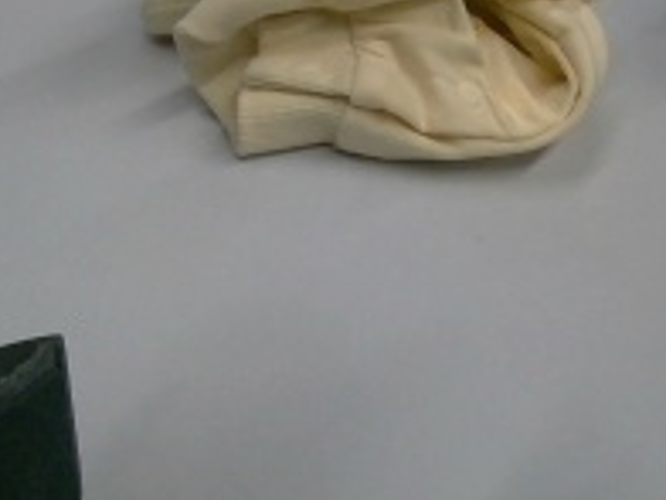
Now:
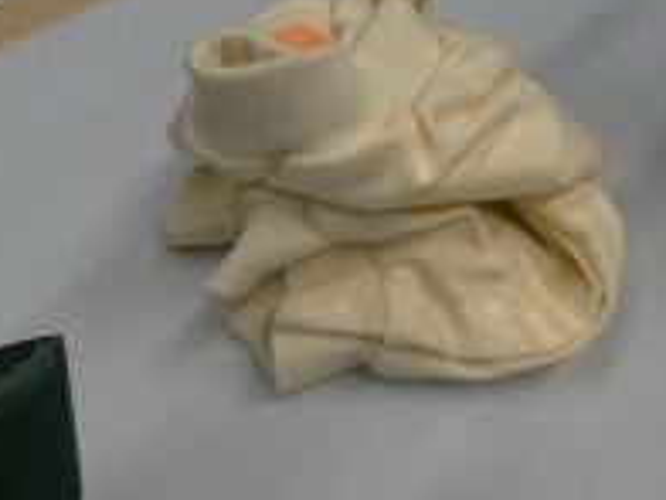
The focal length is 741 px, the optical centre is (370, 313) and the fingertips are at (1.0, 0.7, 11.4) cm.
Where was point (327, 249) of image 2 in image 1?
[304, 12]
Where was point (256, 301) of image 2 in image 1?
[229, 70]
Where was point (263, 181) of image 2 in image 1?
out of view
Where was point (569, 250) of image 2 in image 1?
[549, 49]
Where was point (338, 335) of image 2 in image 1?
[305, 92]
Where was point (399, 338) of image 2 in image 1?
[366, 96]
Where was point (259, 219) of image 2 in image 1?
out of view
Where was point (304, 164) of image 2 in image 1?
out of view
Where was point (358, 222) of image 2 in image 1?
out of view
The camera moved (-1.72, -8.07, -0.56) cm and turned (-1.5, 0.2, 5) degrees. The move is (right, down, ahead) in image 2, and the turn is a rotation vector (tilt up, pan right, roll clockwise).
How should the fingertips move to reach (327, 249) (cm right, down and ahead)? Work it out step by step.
Match in image 1: (304, 12)
Lens distortion: small
With the camera's turn undone = (304, 12) rotated by (1.5, -0.2, -5) degrees = (274, -4)
Parallax in y = -4 − 249 = -253 px
Pixels from centre = -4 − 313 = -317 px
Depth = (focal length × move down − pixels from centre × move ahead) / parallax = (741 × (-8.07) − (-317) × (-0.56)) / (-253) = (-5979.87 − 177.52) / (-253) = -6157.39 / (-253) = 24.3 cm
Right of the camera = (x − centre x) × depth / focal length = (327 − 370) × 24.3 / 741 = -1.4 cm
Down from the camera = (y − centre y) × depth / focal length = (249 − 313) × 24.3 / 741 = -2.1 cm
From the fingertips = (right, down, depth) − fingertips = (-1.4, -2.1, 24.3) − (1.0, 0.7, 11.4) = (-2.4, -2.8, 12.9) cm
Between the fingers? no
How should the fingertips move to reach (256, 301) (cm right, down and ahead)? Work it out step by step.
Match in image 1: (229, 70)
Lens distortion: small
With the camera's turn undone = (229, 70) rotated by (1.5, -0.2, -5) degrees = (203, 62)
Parallax in y = 62 − 301 = -239 px
Pixels from centre = 62 − 313 = -251 px
Depth = (focal length × move down − pixels from centre × move ahead) / parallax = (741 × (-8.07) − (-251) × (-0.56)) / (-239) = (-5979.87 − 140.56) / (-239) = -6120.43 / (-239) = 25.6 cm
Right of the camera = (x − centre x) × depth / focal length = (256 − 370) × 25.6 / 741 = -3.9 cm
Down from the camera = (y − centre y) × depth / focal length = (301 − 313) × 25.6 / 741 = -0.4 cm
From the fingertips = (right, down, depth) − fingertips = (-3.9, -0.4, 25.6) − (1.0, 0.7, 11.4) = (-4.9, -1.1, 14.2) cm
Between the fingers? no
